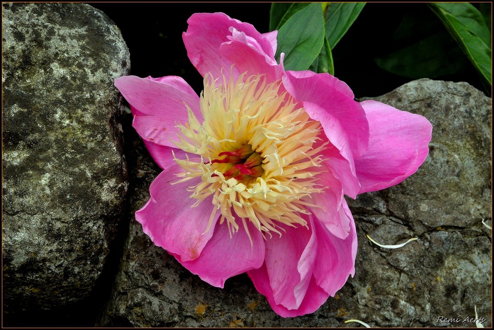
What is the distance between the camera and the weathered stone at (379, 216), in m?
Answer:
0.335 metres
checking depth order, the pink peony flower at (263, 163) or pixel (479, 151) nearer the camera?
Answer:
the pink peony flower at (263, 163)
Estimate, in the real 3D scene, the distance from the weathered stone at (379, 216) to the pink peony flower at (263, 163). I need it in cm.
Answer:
8.3 centimetres
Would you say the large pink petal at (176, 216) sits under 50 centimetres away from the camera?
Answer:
yes
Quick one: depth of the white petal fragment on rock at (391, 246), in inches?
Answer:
13.0 inches
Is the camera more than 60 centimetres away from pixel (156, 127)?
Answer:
no
